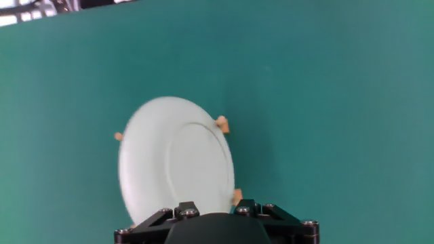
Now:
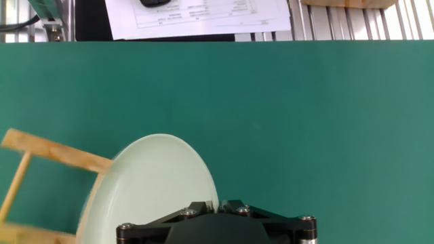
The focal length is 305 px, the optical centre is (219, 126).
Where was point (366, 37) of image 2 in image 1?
out of view
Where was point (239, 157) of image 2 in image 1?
[264, 102]
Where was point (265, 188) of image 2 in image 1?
[298, 126]
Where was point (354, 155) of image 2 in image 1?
[388, 72]
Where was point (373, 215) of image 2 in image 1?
[422, 129]
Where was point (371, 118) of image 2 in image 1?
[400, 28]
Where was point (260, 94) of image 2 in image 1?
[273, 34]
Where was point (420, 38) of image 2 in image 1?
out of view
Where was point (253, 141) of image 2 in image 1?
[275, 82]
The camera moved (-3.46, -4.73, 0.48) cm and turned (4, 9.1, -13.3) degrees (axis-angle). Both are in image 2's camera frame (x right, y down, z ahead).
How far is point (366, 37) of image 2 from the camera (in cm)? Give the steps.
Same point in image 1: out of view, so can't triangulate
Estimated depth ≈ 58.9 cm
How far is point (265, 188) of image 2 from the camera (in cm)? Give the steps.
Same point in image 1: (298, 126)
Lens distortion: small
With the camera's turn undone = (298, 126) rotated by (-4, -9.1, 13.3) degrees = (244, 159)
Parallax in y = 159 − 188 = -29 px
Pixels from centre = 159 − 126 = 33 px
Depth = (focal length × move down − pixels from centre × move ahead) / parallax = (305 × (-4.73) − 33 × 0.48) / (-29) = (-1442.65 − 15.84) / (-29) = -1458.49 / (-29) = 50.3 cm
